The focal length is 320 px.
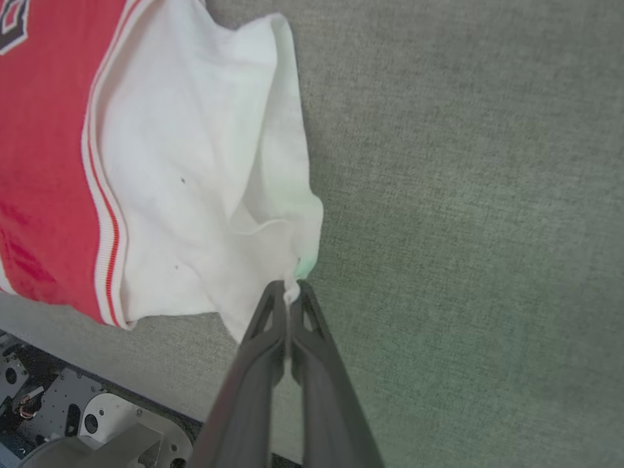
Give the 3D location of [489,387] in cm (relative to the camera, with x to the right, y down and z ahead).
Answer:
(6.4, 5.5, 12.0)

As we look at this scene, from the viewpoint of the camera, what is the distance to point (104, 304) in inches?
5.57

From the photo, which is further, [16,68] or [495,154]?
[16,68]

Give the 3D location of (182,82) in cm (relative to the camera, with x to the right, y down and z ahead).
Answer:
(-4.8, -5.7, 11.7)

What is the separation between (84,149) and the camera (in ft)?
0.435

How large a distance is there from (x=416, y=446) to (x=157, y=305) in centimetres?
12.1

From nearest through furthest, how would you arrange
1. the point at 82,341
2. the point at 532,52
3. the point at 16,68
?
the point at 532,52 < the point at 16,68 < the point at 82,341

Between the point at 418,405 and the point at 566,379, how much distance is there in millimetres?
50

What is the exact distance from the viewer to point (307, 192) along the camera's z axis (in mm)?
119

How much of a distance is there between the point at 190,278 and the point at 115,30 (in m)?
0.106

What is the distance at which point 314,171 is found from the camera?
0.405 feet

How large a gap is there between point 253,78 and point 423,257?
0.088 meters

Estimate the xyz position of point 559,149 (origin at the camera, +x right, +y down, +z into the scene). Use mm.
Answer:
(81, -28, 111)

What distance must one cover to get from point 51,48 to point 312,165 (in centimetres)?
13.4

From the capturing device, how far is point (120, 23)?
121 mm

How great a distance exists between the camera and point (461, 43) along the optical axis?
4.49 inches

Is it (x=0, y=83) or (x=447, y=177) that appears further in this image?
(x=0, y=83)

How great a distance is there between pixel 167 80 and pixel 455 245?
12.3 cm

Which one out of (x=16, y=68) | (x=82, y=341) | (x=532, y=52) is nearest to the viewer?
(x=532, y=52)

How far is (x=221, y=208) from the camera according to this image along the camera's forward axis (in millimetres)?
119

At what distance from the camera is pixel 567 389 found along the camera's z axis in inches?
4.53

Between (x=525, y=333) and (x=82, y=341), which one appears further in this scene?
(x=82, y=341)

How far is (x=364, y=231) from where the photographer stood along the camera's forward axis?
12.3cm
